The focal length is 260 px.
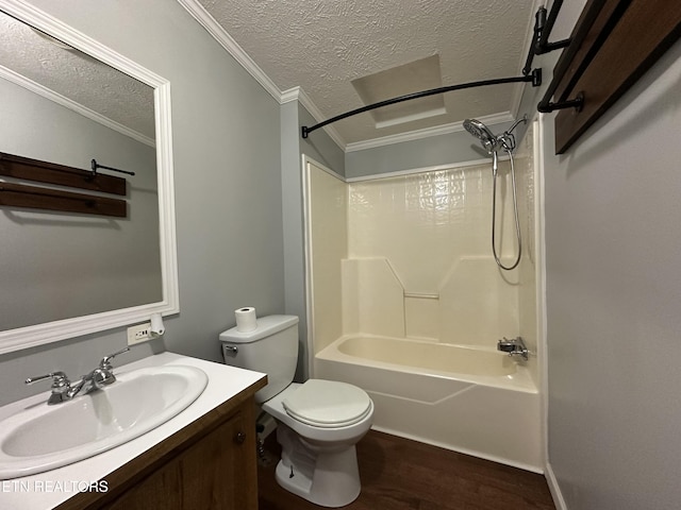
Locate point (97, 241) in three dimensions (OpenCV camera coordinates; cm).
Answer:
(-88, -5, 92)

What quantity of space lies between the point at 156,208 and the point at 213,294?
479 millimetres

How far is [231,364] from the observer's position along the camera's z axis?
128cm

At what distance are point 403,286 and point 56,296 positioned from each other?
7.19ft

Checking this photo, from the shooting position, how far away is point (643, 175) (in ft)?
1.85

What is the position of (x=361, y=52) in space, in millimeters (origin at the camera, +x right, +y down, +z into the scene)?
(118, -1155, 1455)

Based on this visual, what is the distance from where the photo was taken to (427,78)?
5.70 feet

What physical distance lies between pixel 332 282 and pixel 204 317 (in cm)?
115

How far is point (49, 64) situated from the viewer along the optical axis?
0.82m

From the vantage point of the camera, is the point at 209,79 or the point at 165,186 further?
the point at 209,79

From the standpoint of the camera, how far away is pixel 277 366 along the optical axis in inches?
54.6

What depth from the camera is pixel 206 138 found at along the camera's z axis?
4.23 feet

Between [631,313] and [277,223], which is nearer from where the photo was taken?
[631,313]

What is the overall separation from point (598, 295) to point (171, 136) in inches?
66.8

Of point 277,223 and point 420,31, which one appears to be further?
point 277,223

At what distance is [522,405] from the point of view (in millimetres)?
1391

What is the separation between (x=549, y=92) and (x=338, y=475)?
1841 millimetres

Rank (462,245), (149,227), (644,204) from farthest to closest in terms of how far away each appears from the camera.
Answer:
(462,245) > (149,227) > (644,204)

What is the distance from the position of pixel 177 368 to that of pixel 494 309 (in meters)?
2.14

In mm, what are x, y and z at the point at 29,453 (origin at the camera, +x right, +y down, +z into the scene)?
(-733, 467, 602)

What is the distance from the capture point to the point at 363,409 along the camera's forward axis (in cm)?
120

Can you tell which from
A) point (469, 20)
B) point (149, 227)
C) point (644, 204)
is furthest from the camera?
point (469, 20)

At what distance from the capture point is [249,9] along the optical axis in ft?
3.98
